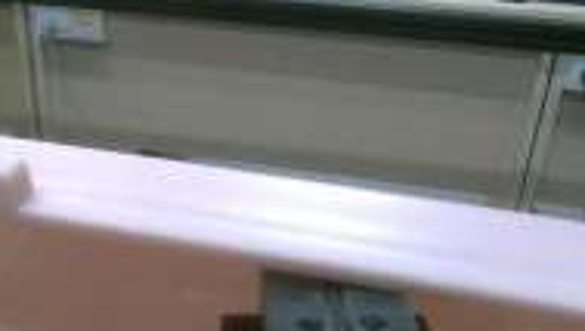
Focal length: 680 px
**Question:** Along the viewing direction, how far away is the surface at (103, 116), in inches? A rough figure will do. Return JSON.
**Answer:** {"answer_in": 65}

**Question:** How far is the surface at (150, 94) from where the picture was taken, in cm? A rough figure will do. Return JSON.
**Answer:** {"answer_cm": 161}

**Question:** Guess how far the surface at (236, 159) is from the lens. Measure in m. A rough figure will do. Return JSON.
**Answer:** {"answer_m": 1.62}

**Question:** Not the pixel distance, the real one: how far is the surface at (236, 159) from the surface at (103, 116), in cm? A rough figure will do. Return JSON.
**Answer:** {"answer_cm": 35}

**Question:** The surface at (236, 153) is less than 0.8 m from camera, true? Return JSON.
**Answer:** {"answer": false}

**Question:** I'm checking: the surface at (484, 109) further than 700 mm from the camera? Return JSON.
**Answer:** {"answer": true}

